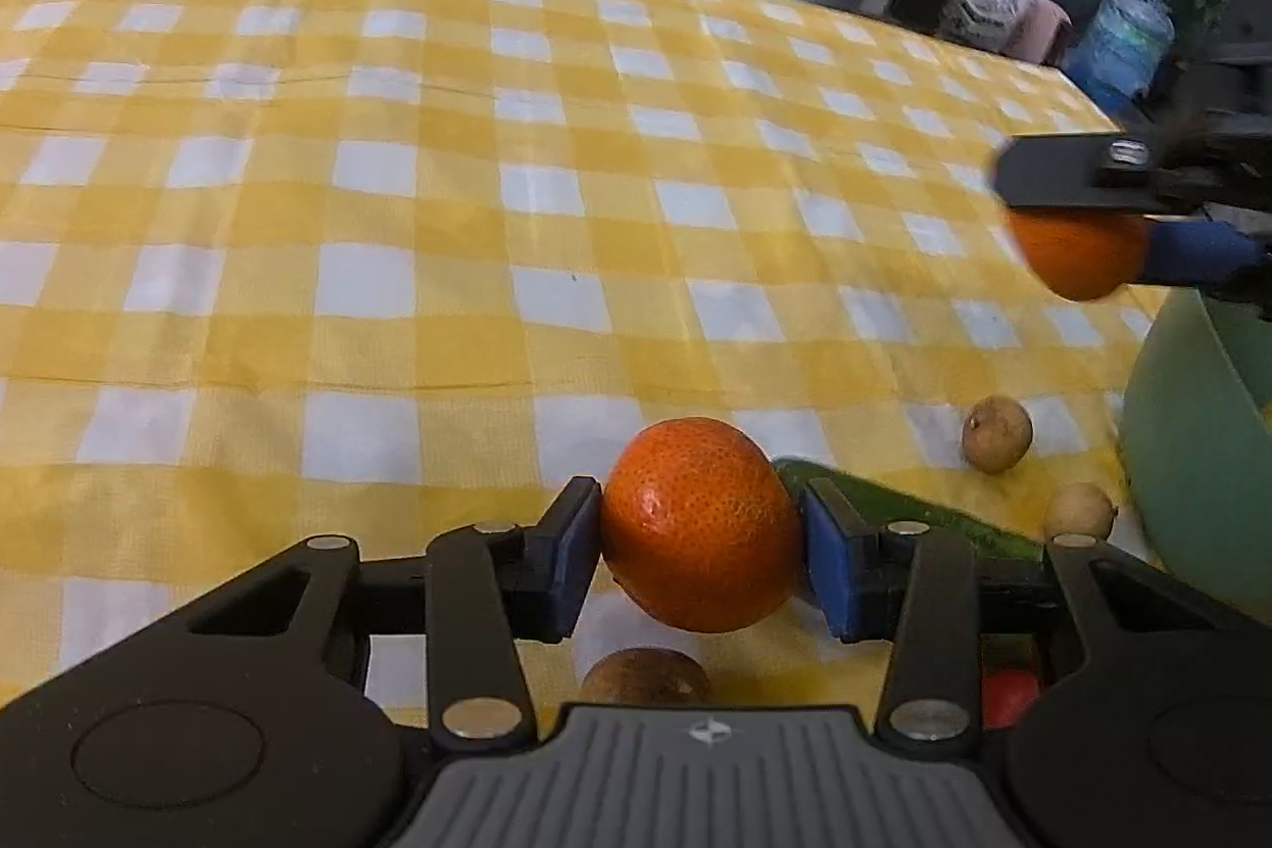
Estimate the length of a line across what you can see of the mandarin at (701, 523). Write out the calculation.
Real span ≈ 4.0 cm
Edge pixels: (701, 417), (701, 633)
Span in the image = 633 - 417 = 216 px
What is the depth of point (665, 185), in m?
0.300
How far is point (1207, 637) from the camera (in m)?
0.063
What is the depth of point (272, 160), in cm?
23.2
